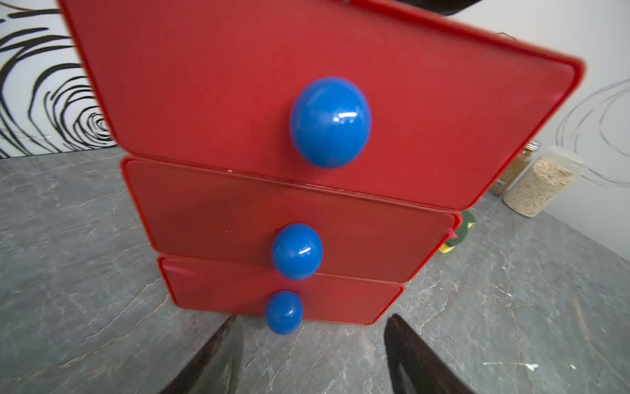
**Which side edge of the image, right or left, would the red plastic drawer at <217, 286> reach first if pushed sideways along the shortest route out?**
left

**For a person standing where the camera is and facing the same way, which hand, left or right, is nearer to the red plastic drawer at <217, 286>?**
left

